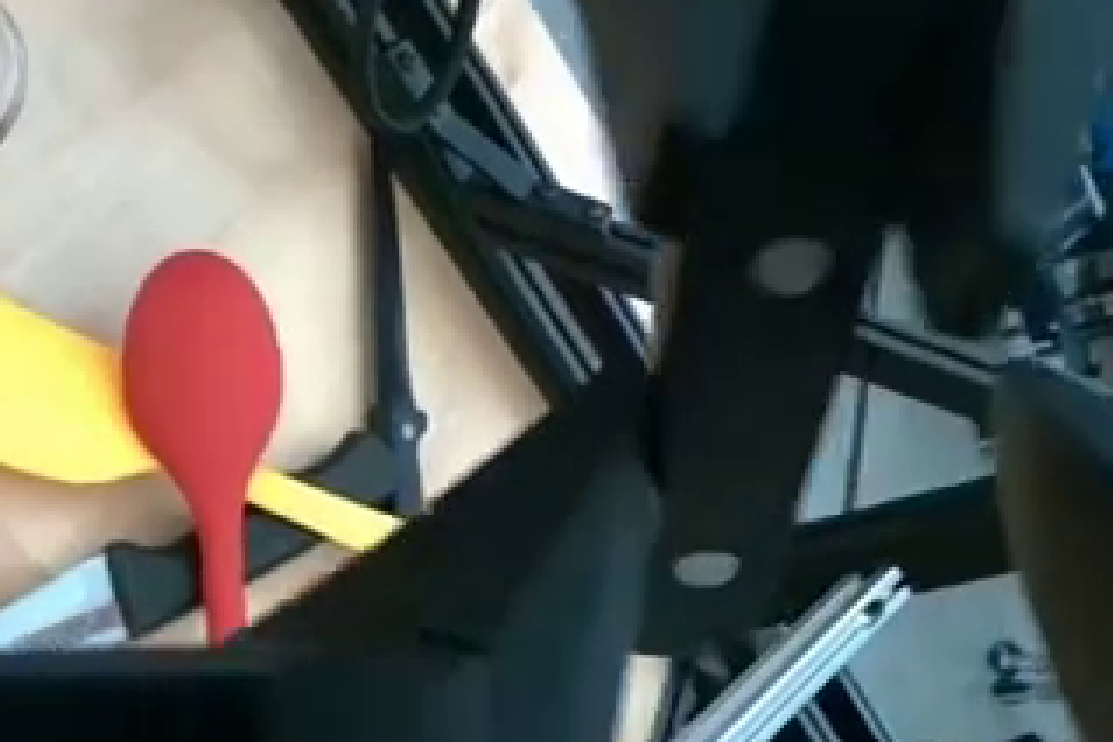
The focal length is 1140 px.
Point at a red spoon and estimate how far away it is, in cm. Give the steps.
Location: (197, 327)
Edge pixels: (203, 253), (203, 607)
Apparent size = 607 - 253 = 354 px
Actual size ≈ 9.3 cm
Depth = focal length · actual size / apparent size = 1140 · 9.3 / 354 = 29.9 cm
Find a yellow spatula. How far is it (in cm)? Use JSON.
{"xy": [5, 383], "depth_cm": 26.9}
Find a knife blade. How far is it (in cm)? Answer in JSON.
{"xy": [127, 589], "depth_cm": 27.7}
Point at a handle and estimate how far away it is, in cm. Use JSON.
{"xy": [337, 519], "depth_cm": 32.6}
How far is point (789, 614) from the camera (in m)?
0.52
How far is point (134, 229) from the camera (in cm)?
32.3
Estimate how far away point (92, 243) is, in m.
0.31
